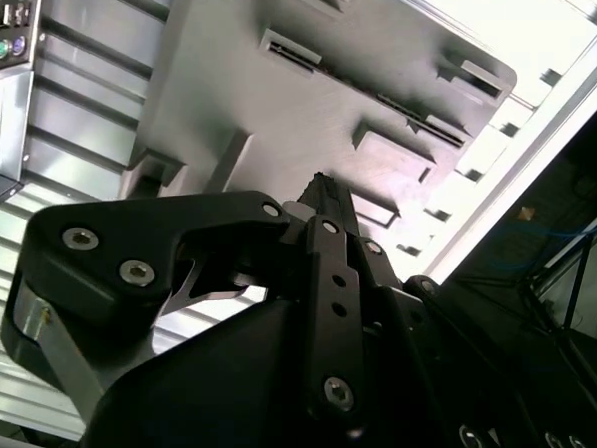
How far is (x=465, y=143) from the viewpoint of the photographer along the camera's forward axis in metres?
0.252

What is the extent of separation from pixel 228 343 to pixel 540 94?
281 mm

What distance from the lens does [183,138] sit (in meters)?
0.284

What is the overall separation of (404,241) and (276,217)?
232 mm

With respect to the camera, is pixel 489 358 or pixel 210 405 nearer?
pixel 210 405

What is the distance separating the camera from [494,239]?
1.233m

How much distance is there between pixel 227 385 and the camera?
0.217 feet

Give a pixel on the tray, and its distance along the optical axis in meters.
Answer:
(257, 118), 0.274 meters

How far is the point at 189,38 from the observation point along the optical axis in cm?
24.9

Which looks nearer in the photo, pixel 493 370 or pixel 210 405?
pixel 210 405

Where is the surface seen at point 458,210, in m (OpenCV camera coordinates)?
(0.127, -0.011, 0.313)

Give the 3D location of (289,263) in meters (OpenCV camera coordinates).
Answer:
(-0.003, 0.012, 0.117)

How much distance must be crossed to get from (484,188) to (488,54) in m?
0.099

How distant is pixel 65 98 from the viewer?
27.9 centimetres

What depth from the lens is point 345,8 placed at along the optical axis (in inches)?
9.30

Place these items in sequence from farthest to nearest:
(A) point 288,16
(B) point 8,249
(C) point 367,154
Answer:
(B) point 8,249 → (C) point 367,154 → (A) point 288,16

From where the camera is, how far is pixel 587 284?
4.020 feet

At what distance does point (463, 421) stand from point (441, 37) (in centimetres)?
23.7
